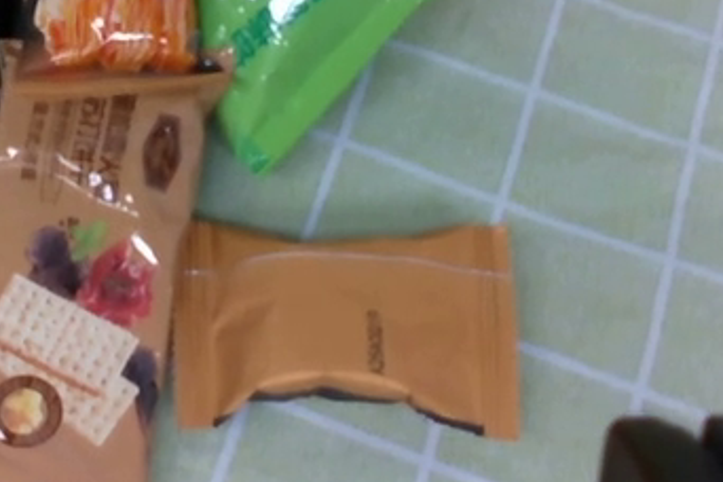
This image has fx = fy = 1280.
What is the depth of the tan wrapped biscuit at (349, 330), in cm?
31.8
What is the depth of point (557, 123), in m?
0.37
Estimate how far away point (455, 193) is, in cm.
35.2
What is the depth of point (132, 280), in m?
0.31
